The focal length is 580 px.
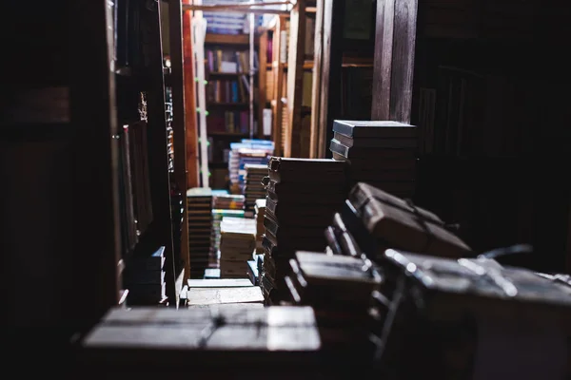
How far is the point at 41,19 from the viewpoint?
7.30 feet

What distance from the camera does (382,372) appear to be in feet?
5.85

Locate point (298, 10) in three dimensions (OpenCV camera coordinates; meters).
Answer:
(0.13, -1.85, 6.02)

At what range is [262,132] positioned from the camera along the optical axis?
1002cm

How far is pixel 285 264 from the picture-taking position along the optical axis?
362 centimetres

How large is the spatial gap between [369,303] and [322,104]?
10.6ft

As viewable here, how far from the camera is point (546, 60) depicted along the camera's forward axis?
3900 millimetres

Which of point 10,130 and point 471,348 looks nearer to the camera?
point 471,348

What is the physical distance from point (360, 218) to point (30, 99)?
1420mm

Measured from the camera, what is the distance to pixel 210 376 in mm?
1758

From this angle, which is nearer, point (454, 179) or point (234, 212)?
point (454, 179)

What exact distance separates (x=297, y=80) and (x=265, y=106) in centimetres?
391

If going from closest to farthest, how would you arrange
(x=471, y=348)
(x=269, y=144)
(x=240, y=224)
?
(x=471, y=348) < (x=240, y=224) < (x=269, y=144)

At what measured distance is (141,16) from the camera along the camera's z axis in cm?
344

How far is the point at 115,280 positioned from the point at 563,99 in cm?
305

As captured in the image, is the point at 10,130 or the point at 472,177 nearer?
the point at 10,130

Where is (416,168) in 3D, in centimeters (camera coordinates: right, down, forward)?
(78, -13, 350)

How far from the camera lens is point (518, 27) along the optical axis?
11.8 feet

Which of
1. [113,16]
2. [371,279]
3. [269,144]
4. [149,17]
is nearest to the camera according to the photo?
[371,279]

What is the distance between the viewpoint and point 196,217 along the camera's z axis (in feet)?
23.3

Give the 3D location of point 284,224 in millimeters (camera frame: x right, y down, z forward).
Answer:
(-9, 211, 3549)

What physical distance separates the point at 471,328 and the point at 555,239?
2.64m

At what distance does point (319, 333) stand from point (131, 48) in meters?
2.06
